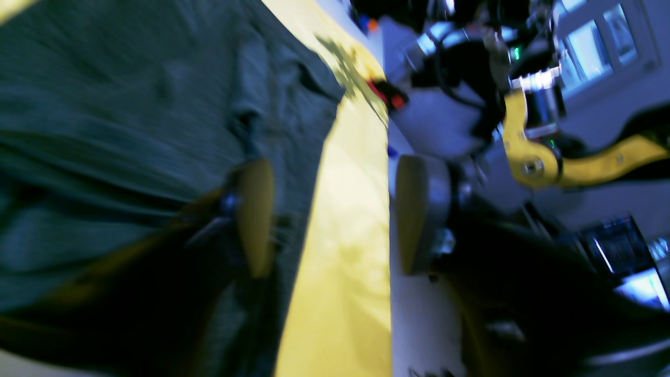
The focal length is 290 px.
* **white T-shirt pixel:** not in view
